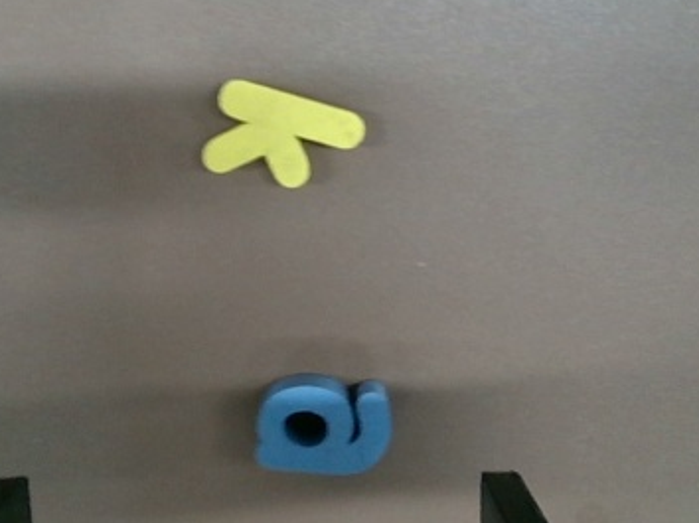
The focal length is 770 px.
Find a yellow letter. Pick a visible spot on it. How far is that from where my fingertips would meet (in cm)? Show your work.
Where the fingertips would meet: pixel (256, 492), depth ≈ 16.4 cm
Yellow letter: pixel (281, 131), depth ≈ 17.4 cm
Ahead = object depth - fingertip depth = 17.4 - 16.4 = 1.0 cm
Right of the fingertips ≈ 0.5 cm
Down from the fingertips ≈ -7.9 cm
Total distance = √(ahead² + right² + down²) = √(1.0² + 0.5² + (-7.9)²) = 8.0 cm
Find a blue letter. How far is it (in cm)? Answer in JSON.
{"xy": [324, 425], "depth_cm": 19.6}
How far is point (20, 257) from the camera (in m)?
0.19
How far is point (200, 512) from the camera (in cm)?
20.3
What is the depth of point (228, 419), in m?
0.20
